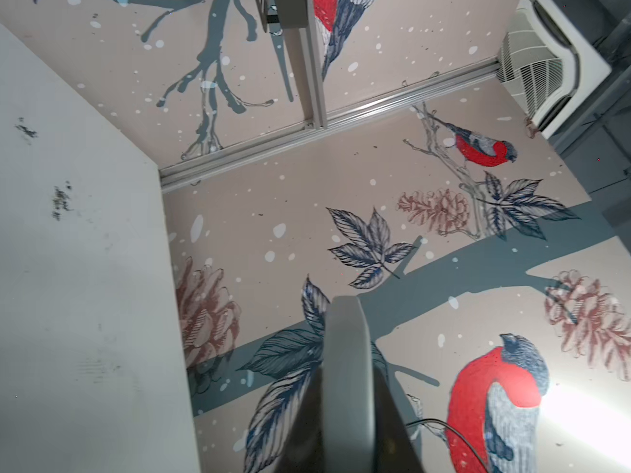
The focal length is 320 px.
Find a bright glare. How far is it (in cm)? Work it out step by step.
Location: (584, 417)
Opposite edges: (596, 448), (618, 412)
Apparent span = √((618 - 596)² + (448 - 412)²) = 42 px
Actual span ≈ 7.6 cm
Distance from the camera = focal length × actual span / apparent span = 320 × 7.6 / 42 = 57.9 cm
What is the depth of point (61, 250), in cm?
41.0
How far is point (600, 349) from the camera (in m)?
0.639
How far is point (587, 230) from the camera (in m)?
0.718
